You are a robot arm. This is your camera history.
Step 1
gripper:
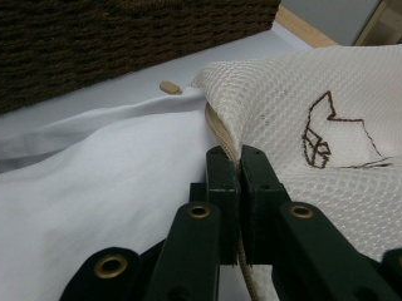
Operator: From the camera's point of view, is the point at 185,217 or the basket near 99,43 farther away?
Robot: the basket near 99,43
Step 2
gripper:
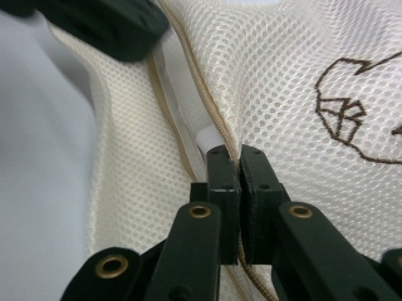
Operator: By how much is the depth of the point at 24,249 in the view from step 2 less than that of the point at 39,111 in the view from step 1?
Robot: 4.1 inches
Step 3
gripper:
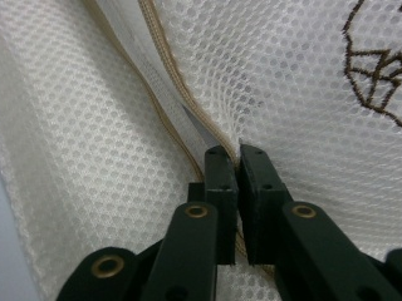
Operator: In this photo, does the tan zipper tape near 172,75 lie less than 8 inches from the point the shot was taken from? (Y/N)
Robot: Y
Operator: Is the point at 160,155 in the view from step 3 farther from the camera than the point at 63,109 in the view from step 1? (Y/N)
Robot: N
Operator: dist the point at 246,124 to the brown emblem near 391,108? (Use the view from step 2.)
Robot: 2.3 inches
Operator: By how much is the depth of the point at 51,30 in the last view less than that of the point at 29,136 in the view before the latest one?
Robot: 2.6 inches
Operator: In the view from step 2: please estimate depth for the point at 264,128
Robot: 4.5 inches
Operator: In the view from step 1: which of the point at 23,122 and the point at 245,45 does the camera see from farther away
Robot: the point at 245,45
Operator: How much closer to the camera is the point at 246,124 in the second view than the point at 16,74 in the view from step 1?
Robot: 4.1 inches
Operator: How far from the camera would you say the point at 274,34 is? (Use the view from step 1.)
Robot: 14.9 inches
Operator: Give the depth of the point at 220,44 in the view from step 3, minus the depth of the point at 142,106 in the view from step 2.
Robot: -2.1 inches
